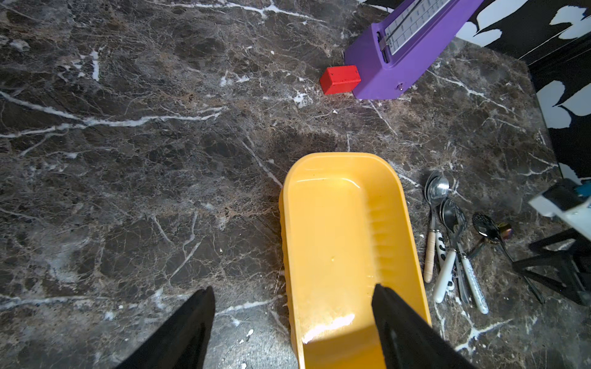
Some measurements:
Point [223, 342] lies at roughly 228 mm from the camera.
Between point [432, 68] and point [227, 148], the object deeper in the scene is point [432, 68].
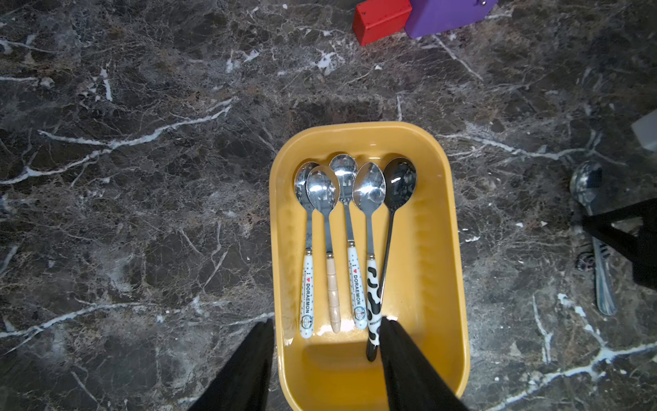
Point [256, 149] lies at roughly 274 mm from the camera.
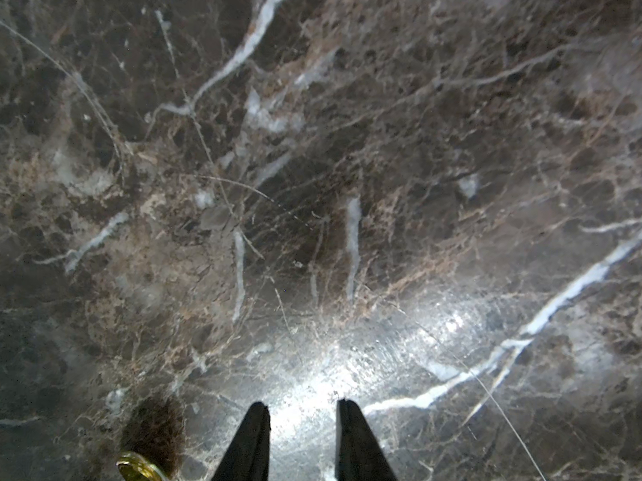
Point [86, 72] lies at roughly 119 mm from the camera.
